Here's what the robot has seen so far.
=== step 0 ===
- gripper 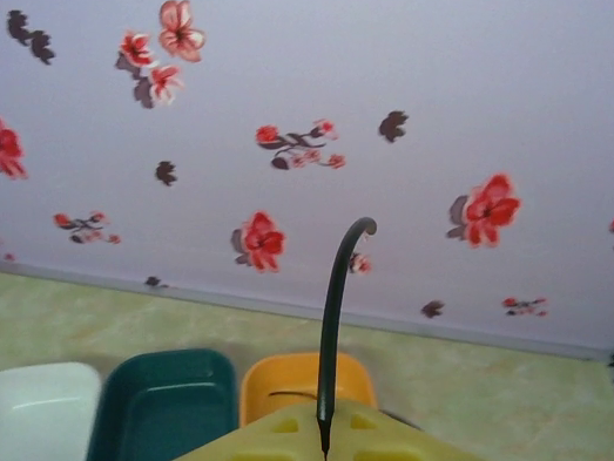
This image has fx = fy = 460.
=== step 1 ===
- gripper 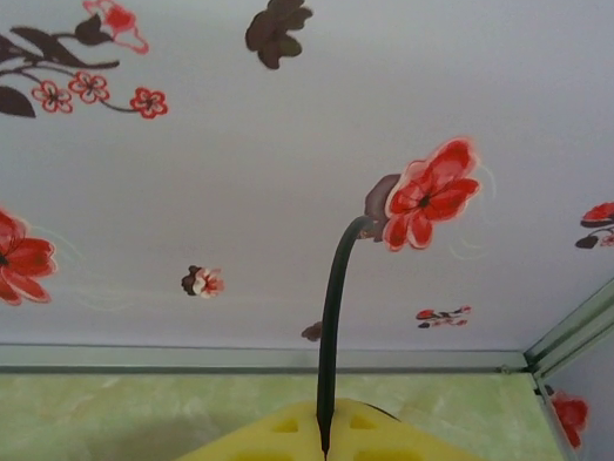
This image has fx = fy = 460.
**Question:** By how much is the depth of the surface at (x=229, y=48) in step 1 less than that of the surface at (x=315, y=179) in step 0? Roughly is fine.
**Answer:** 37 cm.

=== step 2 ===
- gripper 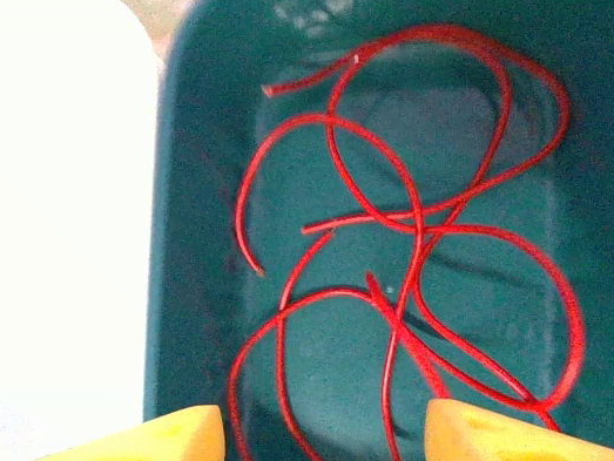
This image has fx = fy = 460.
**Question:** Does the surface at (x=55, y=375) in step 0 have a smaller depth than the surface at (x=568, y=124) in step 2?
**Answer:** No.

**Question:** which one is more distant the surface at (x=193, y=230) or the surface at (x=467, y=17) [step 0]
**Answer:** The surface at (x=193, y=230).

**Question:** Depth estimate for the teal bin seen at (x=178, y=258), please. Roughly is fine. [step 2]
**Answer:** ~18 cm.

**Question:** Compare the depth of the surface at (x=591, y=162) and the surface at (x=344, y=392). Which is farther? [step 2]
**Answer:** The surface at (x=344, y=392).

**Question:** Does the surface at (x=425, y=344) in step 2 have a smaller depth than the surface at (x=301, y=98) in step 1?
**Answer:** Yes.

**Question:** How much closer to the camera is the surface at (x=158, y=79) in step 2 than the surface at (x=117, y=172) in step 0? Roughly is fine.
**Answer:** 51 cm.

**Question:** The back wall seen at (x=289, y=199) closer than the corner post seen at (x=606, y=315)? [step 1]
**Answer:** Yes.

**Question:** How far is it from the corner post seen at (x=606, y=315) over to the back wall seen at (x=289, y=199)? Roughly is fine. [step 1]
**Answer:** ~39 cm.

